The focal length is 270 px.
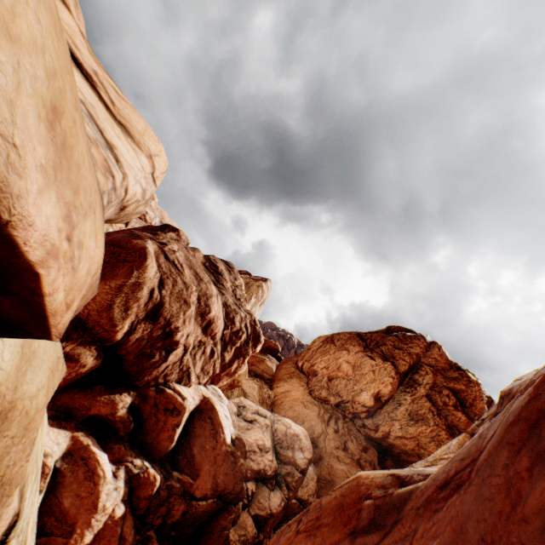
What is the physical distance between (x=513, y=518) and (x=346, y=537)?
4658mm

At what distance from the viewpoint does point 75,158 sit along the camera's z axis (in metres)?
1.36

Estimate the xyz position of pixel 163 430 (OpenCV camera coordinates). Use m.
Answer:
(-5.82, 8.40, 14.49)

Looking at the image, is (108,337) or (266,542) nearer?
(108,337)

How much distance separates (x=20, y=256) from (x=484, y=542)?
4.03 m

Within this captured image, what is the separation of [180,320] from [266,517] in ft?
67.4

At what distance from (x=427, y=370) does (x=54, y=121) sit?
36070 mm

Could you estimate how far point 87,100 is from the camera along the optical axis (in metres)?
3.54

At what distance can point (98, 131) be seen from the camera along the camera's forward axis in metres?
3.39

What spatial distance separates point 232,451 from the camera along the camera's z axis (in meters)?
15.8

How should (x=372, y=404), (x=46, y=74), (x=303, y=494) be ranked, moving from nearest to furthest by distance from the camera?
1. (x=46, y=74)
2. (x=303, y=494)
3. (x=372, y=404)

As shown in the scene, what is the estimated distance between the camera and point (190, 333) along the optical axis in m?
17.2

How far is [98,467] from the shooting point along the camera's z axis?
1167 cm

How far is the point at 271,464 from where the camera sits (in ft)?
81.3

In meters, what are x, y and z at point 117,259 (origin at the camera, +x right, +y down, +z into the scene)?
(-8.61, -0.74, 15.18)

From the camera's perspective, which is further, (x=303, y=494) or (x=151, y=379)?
(x=303, y=494)

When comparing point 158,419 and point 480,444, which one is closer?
point 480,444

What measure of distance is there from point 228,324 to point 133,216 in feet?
57.4

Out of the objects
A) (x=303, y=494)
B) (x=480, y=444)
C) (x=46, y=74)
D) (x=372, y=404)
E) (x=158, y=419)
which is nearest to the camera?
(x=46, y=74)

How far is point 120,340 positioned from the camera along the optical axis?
44.4ft

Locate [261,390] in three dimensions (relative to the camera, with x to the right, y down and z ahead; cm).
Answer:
(-146, 1615, 3731)

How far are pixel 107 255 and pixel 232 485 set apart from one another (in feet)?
48.5

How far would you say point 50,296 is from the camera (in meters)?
1.19
